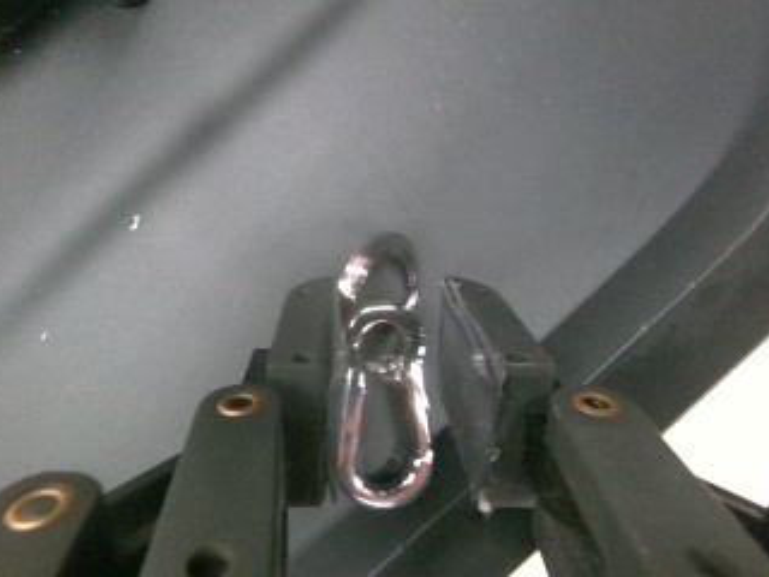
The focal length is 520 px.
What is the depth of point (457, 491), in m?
0.126
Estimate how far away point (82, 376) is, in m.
0.120
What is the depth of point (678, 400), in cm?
10.5
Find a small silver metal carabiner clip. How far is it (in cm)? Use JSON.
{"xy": [392, 369], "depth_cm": 9.5}
